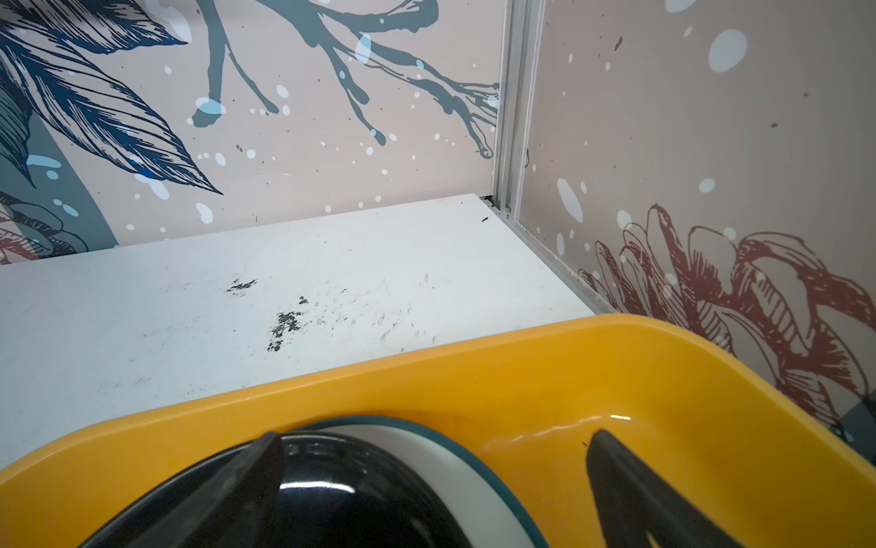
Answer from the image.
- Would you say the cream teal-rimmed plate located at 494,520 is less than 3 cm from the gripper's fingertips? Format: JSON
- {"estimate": false}
